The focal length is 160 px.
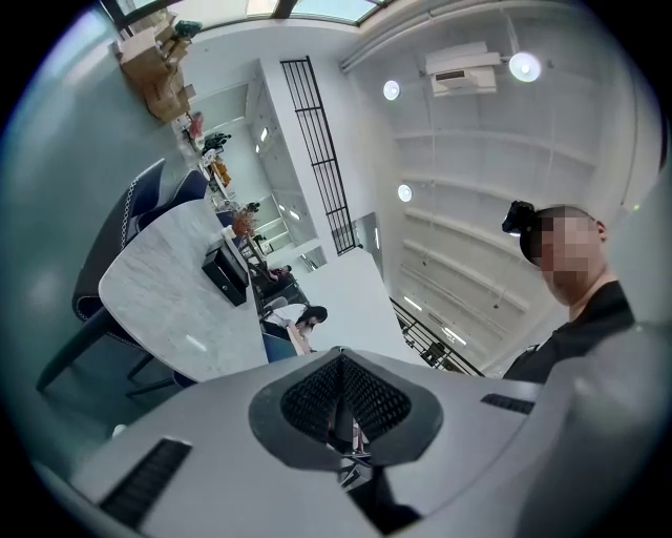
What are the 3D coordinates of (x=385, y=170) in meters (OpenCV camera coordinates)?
(1.539, -3.251, 4.556)

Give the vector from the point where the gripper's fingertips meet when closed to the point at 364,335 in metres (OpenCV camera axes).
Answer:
(0.605, 1.468, 3.405)

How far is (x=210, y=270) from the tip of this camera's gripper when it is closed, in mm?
630

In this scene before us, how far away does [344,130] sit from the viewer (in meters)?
3.460

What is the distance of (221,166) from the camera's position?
4135 millimetres

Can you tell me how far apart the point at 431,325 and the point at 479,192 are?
563.4cm

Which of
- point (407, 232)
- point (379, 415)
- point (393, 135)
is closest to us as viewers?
point (379, 415)

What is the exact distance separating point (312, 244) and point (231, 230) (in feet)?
12.502

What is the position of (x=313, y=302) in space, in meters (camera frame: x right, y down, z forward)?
(-0.644, 0.813, 3.996)

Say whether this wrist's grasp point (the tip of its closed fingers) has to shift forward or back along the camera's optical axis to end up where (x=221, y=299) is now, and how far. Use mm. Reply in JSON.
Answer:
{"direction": "forward", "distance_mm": 414}

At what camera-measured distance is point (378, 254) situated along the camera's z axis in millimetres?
6731

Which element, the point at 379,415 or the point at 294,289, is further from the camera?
the point at 294,289

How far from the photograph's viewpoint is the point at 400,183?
4.985 m

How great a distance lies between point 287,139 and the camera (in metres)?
3.094

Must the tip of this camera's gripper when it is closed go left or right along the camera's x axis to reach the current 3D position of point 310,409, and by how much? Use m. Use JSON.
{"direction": "left", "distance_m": 0.024}

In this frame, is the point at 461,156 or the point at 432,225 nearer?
the point at 461,156

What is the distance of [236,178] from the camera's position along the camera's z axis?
184.09 inches

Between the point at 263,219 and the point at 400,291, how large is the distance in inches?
289.58

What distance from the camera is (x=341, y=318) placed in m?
3.745

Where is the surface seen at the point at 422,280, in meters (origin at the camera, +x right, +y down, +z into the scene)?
(3.790, 0.431, 6.664)

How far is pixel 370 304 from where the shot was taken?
400.2 cm

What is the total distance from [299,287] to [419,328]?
456.1cm

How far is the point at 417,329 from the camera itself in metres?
5.106

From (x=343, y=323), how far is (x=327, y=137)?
478.1 cm

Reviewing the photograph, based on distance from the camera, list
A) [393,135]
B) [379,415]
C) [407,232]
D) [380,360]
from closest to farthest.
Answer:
1. [379,415]
2. [380,360]
3. [393,135]
4. [407,232]

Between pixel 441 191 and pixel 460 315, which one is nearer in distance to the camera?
pixel 441 191

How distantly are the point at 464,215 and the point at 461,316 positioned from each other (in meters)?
4.121
